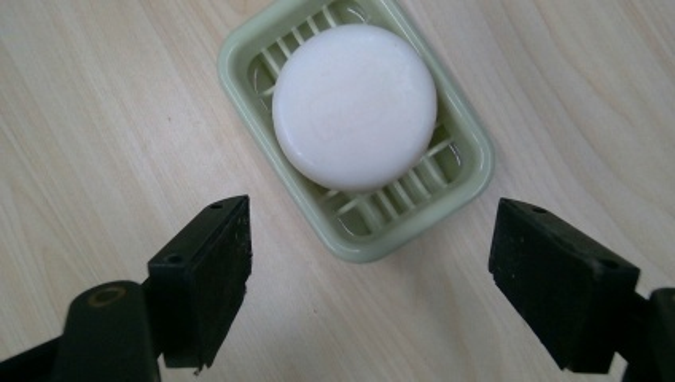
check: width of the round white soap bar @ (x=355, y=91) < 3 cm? nope
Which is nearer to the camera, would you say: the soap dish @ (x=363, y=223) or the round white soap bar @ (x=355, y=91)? the round white soap bar
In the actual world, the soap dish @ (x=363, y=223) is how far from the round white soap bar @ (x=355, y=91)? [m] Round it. 0.07 m
